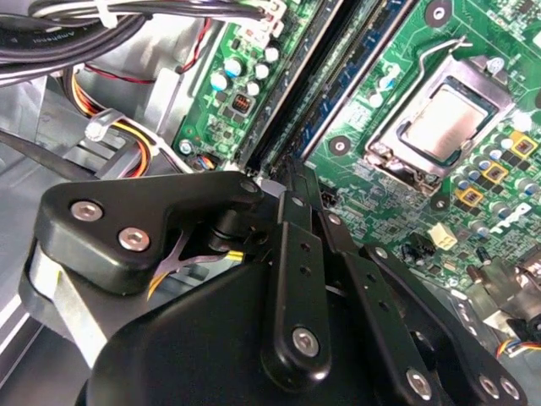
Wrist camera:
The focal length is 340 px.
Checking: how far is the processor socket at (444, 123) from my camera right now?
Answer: It's about 17.0cm away.
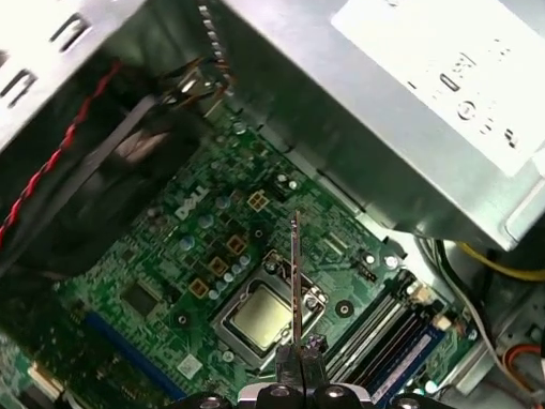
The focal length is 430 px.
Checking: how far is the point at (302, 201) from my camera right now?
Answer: It's about 28.1cm away.
